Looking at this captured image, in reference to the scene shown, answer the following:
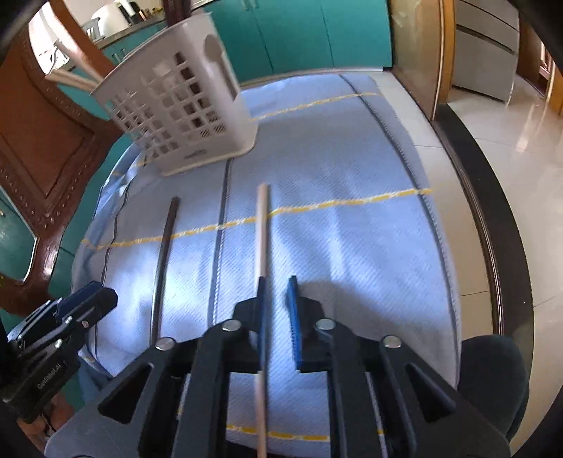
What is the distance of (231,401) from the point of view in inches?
4.15

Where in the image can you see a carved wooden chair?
[42, 148]

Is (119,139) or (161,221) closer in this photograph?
(161,221)

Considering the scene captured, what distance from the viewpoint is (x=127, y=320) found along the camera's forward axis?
0.513 ft

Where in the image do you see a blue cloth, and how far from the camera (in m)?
(352, 229), 0.141 m

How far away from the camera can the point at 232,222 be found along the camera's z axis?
177mm

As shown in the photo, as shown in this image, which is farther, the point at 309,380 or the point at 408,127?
the point at 408,127

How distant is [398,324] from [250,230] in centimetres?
12.4

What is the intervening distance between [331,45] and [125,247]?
154.7cm

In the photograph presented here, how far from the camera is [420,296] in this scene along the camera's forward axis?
0.105 meters

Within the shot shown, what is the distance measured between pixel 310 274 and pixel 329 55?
60.80 inches

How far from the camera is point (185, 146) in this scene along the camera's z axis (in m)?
0.212

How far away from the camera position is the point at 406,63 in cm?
81.9

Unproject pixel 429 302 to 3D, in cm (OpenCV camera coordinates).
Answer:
(9.1, 4.4, 10.1)

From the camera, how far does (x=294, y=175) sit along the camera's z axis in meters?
0.182

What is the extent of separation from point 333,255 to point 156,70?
0.684 ft

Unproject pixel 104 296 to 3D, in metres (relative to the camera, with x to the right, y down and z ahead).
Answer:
(-0.130, 0.051, 0.118)

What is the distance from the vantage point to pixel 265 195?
0.581 feet

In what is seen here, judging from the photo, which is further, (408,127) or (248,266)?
(408,127)

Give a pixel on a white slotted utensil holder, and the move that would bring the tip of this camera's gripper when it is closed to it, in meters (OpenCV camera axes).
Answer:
[176,106], offset (-0.097, -0.152, 0.035)

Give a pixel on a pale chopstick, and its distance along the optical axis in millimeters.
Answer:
[262, 226], 162 millimeters

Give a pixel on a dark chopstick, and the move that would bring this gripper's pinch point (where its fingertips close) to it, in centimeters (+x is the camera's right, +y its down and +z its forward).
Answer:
(164, 247), offset (-10.9, -1.9, 5.6)
